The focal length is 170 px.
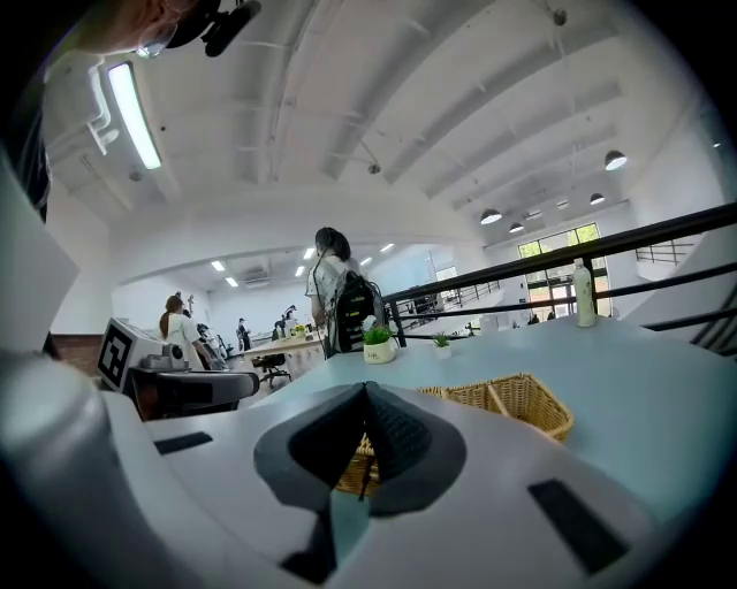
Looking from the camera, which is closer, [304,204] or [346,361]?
[346,361]

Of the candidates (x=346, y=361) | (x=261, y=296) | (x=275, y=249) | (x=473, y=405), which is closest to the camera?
(x=473, y=405)

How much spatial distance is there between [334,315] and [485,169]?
4.896 metres

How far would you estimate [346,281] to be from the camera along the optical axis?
923 mm

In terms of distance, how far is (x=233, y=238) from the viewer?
2.211m

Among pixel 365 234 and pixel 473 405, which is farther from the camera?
pixel 365 234

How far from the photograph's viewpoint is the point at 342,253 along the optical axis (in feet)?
3.494

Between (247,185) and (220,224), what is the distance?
0.795 metres

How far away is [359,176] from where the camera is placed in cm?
317.8

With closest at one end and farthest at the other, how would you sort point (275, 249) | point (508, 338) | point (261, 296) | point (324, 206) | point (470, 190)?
point (508, 338) < point (275, 249) < point (324, 206) < point (470, 190) < point (261, 296)

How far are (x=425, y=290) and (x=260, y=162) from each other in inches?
109.61

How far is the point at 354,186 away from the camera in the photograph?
3.336 metres

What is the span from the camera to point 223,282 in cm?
501.3

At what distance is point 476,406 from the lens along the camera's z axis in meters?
0.211

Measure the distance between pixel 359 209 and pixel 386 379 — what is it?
3.516 m

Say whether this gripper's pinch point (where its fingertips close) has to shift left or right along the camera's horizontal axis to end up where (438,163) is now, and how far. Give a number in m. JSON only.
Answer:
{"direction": "right", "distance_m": 1.593}

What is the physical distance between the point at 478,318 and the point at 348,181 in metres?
7.041

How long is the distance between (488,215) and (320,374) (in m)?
4.305

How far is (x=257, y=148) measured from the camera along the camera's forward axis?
168.0 centimetres

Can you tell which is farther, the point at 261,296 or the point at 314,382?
the point at 261,296

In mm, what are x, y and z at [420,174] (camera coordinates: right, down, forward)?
(1262, -2871, 3451)

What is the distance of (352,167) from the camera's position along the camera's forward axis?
2865 mm

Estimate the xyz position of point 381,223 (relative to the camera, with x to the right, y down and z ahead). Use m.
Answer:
(0.330, -1.599, 3.573)

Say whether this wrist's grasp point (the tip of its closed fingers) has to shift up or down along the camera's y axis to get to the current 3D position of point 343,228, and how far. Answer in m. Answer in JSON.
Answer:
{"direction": "up", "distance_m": 1.363}

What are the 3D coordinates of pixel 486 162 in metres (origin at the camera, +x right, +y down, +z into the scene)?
(2.648, -2.986, 2.816)

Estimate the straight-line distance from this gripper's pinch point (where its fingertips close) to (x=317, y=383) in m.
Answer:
0.567

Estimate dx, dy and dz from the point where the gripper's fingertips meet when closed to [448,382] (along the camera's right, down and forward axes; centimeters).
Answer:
(20.8, 15.5, 27.4)
